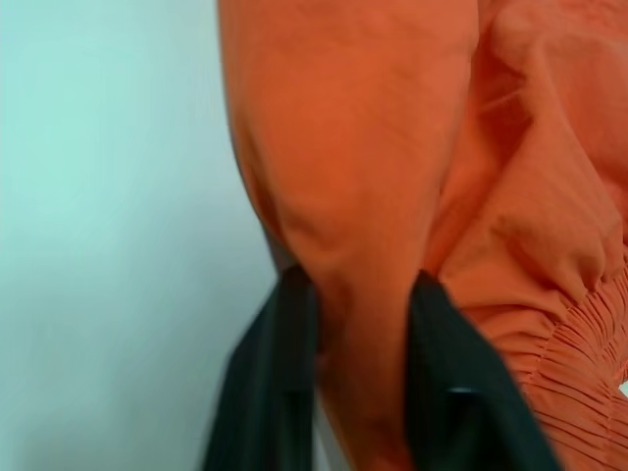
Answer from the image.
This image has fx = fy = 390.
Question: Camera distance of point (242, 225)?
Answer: About 0.105 metres.

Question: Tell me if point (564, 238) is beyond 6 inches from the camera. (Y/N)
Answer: N.

